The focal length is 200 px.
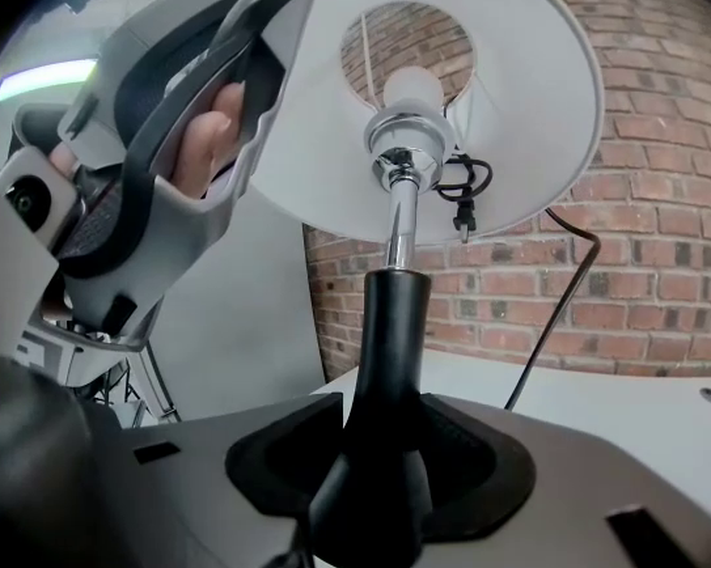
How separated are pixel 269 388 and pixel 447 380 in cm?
53.6

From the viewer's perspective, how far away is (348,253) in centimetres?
63.5

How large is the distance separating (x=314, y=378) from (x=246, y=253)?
499mm

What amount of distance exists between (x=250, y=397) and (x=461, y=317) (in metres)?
0.636

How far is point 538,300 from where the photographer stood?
284 mm

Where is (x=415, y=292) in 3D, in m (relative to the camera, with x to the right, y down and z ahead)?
(0.029, 0.004, 0.091)

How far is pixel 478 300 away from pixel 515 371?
0.548 feet

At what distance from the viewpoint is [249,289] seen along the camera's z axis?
549 mm

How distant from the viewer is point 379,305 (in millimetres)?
93

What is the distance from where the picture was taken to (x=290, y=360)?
0.632m

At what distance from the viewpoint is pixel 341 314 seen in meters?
0.707

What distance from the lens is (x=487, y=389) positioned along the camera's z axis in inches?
10.78

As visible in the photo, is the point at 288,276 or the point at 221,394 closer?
the point at 221,394

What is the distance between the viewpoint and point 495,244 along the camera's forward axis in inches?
13.19

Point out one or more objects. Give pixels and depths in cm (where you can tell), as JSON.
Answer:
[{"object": "black stem", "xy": [385, 356], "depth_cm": 8.9}, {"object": "bulb", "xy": [413, 88]}, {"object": "dark cord", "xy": [562, 301]}]

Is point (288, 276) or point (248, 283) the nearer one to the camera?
point (248, 283)

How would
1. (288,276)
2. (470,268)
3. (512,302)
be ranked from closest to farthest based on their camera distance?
(512,302) < (470,268) < (288,276)

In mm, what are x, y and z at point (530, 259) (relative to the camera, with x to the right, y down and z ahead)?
(328, -52, 289)
